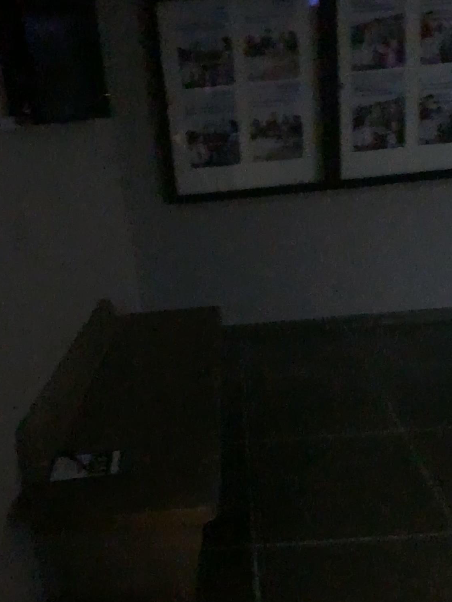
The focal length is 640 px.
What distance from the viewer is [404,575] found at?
1920 millimetres

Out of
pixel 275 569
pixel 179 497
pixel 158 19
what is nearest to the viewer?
pixel 179 497

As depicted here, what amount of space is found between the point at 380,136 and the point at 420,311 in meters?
1.11

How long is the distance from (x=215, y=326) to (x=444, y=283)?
179cm

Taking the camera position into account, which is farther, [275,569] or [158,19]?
[158,19]

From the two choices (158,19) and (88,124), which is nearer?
(88,124)

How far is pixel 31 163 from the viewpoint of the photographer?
7.31 ft

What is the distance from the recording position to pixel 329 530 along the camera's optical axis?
7.06 ft

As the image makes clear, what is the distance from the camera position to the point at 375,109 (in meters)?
3.72

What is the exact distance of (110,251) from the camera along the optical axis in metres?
3.40

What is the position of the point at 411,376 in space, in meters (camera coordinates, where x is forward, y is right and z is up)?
(3.25, 0.94, -0.39)

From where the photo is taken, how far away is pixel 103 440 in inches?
77.1

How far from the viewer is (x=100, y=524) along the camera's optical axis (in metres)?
1.63

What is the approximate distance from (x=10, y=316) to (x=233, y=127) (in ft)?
7.33

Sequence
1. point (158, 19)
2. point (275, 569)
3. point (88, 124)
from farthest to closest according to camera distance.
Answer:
point (158, 19)
point (88, 124)
point (275, 569)

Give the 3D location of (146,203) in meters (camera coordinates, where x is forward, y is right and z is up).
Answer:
(3.85, -0.48, 0.59)

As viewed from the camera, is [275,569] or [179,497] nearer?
[179,497]

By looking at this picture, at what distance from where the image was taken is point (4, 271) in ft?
6.10

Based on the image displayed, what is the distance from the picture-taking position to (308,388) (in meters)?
3.22

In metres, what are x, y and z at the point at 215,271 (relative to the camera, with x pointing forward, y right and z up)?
(3.99, -0.07, 0.18)

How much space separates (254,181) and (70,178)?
4.46 feet

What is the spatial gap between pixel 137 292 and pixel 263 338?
2.74 feet

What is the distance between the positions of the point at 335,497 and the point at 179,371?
0.75 meters
